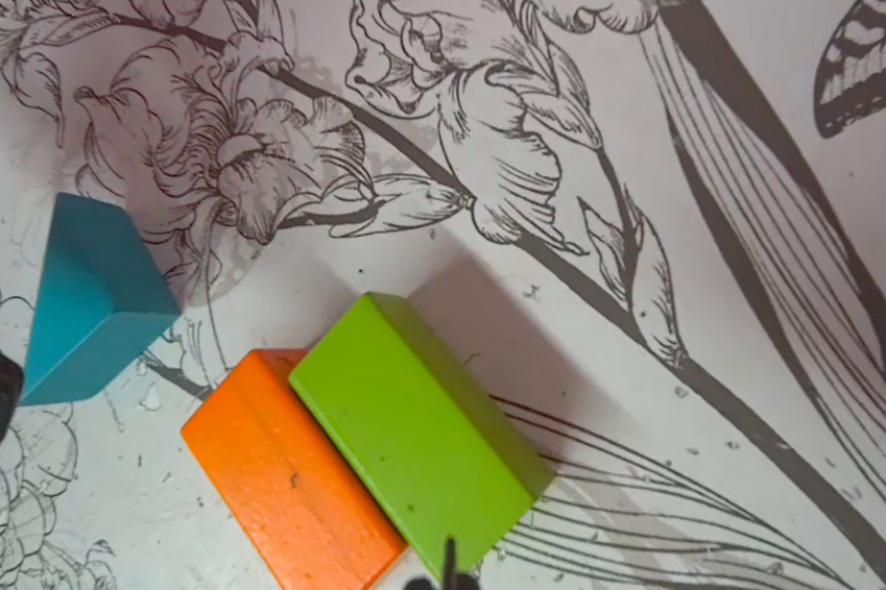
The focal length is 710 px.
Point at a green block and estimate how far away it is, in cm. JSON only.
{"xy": [451, 472], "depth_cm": 16.4}
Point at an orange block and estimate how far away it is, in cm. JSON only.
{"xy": [312, 520], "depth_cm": 17.3}
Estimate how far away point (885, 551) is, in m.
0.16
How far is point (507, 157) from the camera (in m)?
0.20
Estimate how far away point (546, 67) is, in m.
0.20
